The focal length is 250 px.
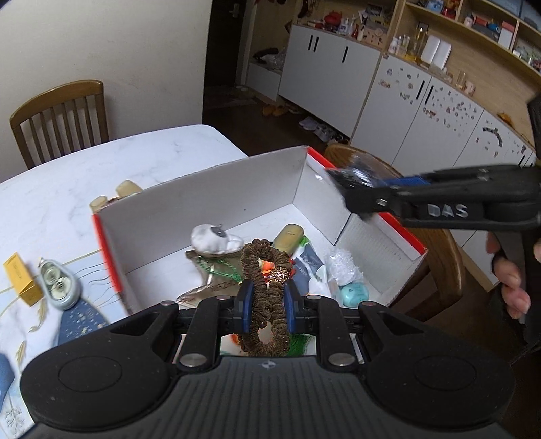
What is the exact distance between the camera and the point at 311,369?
2.23 inches

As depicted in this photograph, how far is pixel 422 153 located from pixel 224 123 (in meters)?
1.680

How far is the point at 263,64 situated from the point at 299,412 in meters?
3.044

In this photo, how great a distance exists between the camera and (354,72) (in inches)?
64.63

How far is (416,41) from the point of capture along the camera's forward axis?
131.5cm

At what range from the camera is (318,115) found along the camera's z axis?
2133mm

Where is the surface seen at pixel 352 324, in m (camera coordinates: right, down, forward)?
(0.033, 0.039, 0.091)

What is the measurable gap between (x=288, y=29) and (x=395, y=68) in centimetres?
122.3

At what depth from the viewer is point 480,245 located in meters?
1.333

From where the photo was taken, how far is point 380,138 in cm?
171.6

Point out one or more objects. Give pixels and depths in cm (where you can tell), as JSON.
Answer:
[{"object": "brown hair tie", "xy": [265, 297]}, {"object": "white marble table", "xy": [68, 182], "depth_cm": 36.1}, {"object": "small yellow carton", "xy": [22, 279]}, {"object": "box", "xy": [203, 192], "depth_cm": 28.1}, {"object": "pale grey-green case", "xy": [59, 284], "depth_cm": 22.7}]

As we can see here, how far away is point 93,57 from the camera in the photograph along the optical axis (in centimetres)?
69.7

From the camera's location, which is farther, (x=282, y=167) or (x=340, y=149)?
(x=340, y=149)

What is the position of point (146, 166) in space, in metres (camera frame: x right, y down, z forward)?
(-0.227, -0.109, 0.424)

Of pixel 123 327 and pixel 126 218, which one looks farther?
pixel 126 218

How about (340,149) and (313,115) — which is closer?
(340,149)

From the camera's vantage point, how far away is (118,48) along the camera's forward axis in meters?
0.748

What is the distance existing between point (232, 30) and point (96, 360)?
126.98 inches
